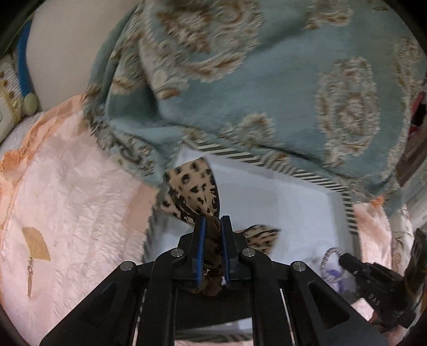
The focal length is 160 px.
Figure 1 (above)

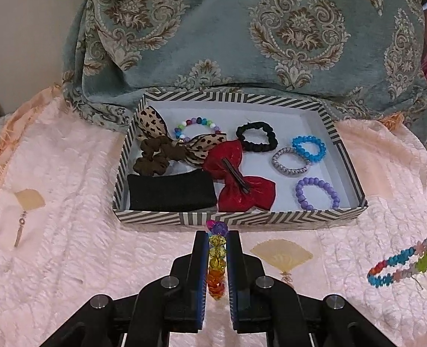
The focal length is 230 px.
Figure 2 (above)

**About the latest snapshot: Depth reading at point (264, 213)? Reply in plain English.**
The depth is 24.6cm.

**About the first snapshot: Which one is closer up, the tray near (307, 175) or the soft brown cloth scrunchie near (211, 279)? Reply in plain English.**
The soft brown cloth scrunchie.

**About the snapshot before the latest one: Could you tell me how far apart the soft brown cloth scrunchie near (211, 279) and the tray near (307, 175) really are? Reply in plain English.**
About 22.3cm, straight-line.

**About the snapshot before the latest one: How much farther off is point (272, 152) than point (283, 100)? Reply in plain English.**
Approximately 3.6cm.

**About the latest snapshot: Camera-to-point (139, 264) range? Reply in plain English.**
22.9cm or so.

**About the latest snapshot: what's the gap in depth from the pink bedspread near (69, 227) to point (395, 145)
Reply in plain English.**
11.2cm more distance.

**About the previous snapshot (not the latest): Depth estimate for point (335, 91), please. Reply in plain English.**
Close to 19.3cm.

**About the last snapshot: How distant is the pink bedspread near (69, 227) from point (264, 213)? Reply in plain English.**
I get 24.3cm.

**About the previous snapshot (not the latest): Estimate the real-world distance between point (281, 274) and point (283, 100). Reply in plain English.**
Best guess: 23.9cm.

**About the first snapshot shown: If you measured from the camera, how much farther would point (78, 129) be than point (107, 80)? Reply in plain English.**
By about 3.0cm.

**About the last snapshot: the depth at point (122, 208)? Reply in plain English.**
25.5cm or so.

